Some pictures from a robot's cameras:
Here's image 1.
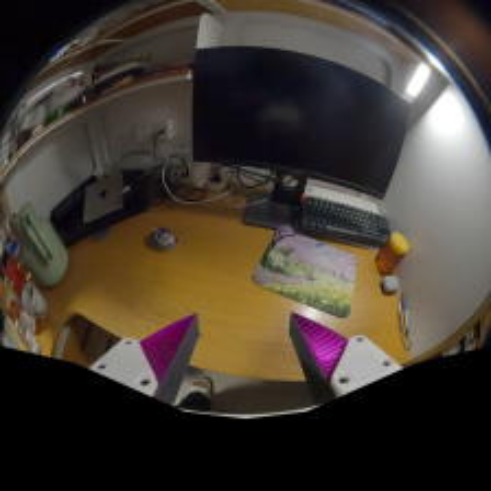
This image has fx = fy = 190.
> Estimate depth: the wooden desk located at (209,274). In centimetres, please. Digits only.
45.8
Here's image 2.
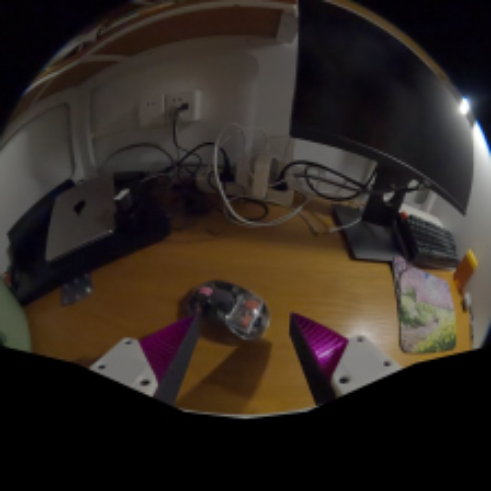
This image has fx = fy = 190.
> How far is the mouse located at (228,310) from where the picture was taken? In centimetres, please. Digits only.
19.7
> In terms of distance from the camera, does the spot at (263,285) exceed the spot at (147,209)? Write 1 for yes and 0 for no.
0
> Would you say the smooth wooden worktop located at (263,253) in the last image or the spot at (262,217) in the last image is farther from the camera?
spot at (262,217) in the last image
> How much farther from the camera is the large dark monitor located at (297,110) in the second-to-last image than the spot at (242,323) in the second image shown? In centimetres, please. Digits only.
15.1
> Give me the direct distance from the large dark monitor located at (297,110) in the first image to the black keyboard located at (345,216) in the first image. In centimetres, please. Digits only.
36.4
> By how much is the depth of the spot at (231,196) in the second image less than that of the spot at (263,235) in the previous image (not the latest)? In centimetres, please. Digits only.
12.2
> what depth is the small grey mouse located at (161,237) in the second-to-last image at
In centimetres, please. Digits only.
48.4
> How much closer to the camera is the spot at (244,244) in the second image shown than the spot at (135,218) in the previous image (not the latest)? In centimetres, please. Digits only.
24.8
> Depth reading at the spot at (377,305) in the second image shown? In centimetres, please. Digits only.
24.1
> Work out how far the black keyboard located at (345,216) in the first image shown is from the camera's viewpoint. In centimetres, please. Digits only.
55.9
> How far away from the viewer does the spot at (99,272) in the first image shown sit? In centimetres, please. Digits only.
41.9
